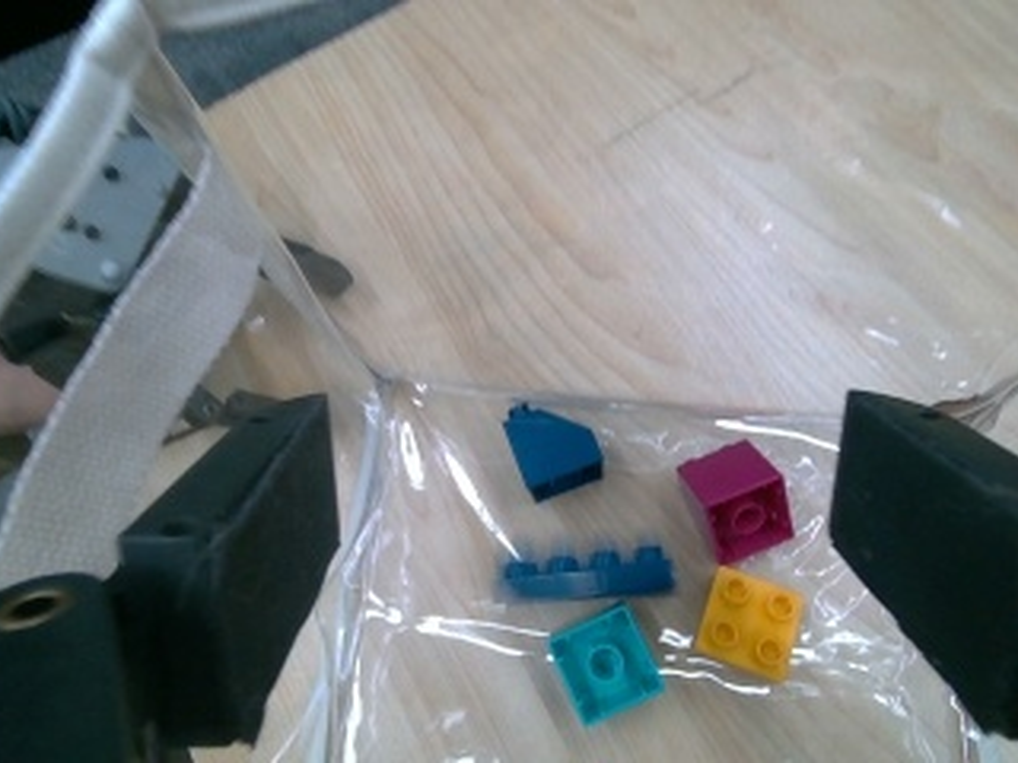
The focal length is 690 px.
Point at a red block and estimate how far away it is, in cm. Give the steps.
Position in the image: (733, 484)
Endpoints: (718, 454), (762, 549)
Size in pixels = √((762 − 718)² + (549 − 454)²) = 105 px
True size ≈ 3.9 cm
Distance from the camera = focal length × true size / size in pixels = 690 × 3.9 / 105 = 25.6 cm
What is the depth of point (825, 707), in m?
0.25
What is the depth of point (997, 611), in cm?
7.0
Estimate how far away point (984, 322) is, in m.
0.30
